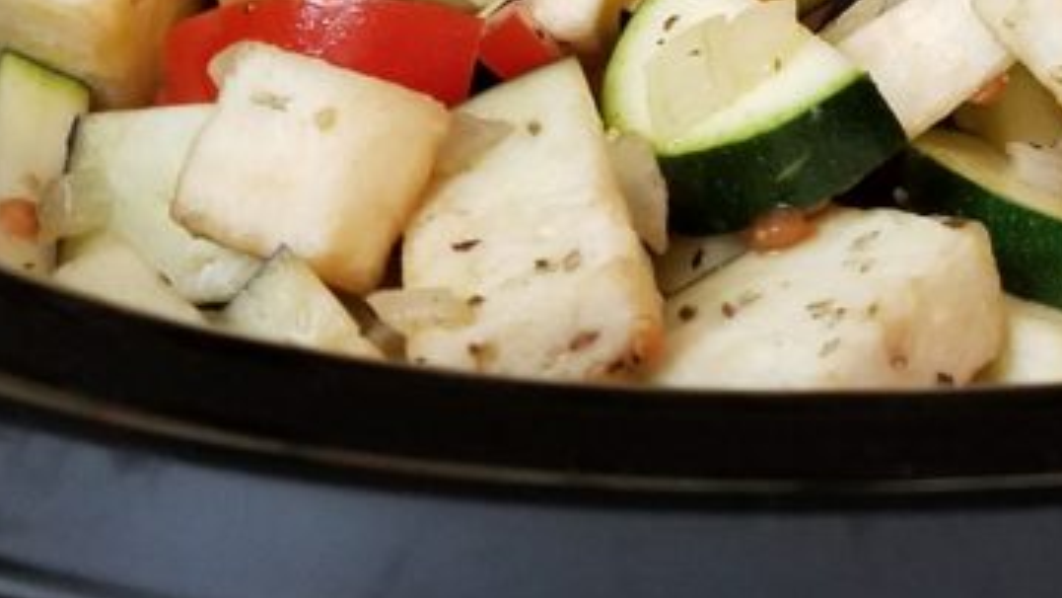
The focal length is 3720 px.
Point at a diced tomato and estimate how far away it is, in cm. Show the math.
Position in the image: (329, 37)
Edge pixels: (164, 42), (480, 39)
Size in pixels = sqrt((480 - 164)^2 + (42 - 39)^2) = 316 px
Physical size: about 4.4 cm
Depth = focal length * physical size / size in pixels = 3720 * 4.4 / 316 = 51.8 cm
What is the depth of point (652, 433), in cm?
36.7
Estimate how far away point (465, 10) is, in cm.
53.5
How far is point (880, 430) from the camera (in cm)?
36.7
